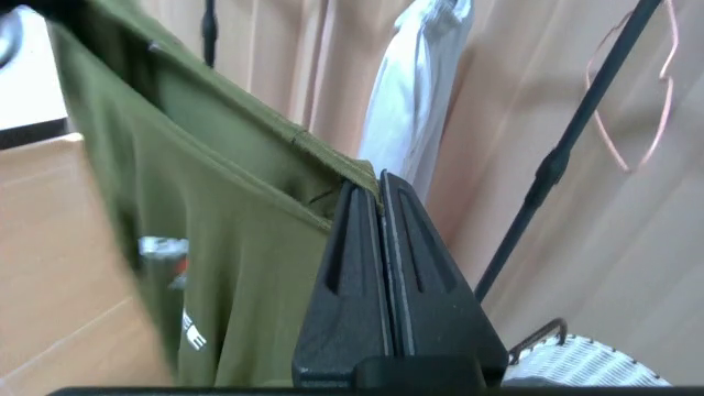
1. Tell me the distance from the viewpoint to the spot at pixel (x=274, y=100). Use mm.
roughly 1100 millimetres
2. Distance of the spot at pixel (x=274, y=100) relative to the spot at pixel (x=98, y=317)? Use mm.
roughly 818 millimetres
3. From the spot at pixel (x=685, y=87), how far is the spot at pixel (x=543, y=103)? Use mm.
roughly 233 millimetres
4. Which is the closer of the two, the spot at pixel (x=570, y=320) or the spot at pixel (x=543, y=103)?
the spot at pixel (x=543, y=103)
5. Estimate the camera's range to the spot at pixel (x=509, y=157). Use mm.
roughly 853 millimetres
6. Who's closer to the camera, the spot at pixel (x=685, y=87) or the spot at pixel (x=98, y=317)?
the spot at pixel (x=685, y=87)
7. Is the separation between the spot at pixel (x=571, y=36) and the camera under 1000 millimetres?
yes
